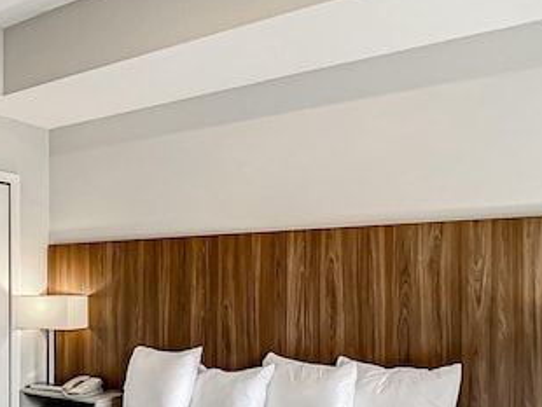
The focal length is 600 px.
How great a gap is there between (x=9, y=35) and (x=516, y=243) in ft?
9.10

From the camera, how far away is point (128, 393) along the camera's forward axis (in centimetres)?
311

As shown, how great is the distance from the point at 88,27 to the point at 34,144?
4.30 ft

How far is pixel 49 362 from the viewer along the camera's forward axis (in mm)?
3870

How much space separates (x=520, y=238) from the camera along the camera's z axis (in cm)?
267

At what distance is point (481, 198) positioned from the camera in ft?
9.25

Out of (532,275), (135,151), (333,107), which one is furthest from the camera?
(135,151)

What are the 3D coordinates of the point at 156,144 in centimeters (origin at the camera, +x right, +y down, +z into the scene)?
(-72, -36, 370)

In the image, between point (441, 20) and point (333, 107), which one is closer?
point (441, 20)

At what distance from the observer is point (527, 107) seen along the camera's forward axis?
2.77 meters

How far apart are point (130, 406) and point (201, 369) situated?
1.46ft

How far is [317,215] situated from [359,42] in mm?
845

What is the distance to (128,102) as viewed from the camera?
3.54 metres

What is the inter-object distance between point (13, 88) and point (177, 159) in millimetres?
1017

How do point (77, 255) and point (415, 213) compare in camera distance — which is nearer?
point (415, 213)

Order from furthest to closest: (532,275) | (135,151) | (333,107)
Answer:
(135,151) > (333,107) > (532,275)

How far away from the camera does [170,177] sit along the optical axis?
3.63m

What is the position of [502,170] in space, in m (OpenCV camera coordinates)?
(0.97, -0.12, 2.79)

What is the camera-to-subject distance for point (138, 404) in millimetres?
3040

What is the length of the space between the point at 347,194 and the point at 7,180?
218 cm

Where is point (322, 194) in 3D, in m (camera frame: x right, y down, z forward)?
(0.25, -0.03, 3.18)

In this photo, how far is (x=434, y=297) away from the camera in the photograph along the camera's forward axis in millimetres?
2799

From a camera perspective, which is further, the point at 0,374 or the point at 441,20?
the point at 0,374
